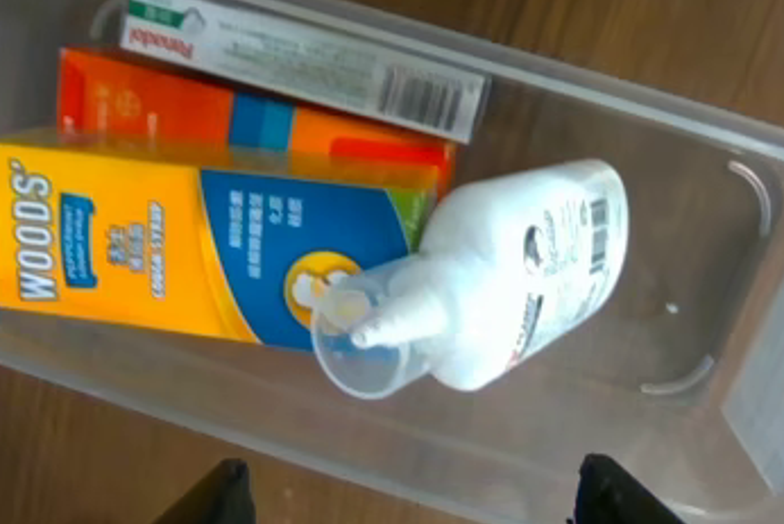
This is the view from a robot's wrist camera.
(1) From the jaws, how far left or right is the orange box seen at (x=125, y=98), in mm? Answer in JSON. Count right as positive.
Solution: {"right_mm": -104}
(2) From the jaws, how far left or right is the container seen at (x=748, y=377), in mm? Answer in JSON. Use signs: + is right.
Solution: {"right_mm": 126}
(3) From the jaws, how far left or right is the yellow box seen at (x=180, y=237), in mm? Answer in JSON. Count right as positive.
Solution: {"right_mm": -75}
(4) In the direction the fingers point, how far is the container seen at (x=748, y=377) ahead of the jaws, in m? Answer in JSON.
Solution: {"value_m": 0.159}
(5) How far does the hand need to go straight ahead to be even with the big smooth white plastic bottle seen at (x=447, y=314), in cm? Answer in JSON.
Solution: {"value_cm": 9.9}
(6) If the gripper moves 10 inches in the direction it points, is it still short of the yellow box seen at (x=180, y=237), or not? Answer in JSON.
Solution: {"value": false}
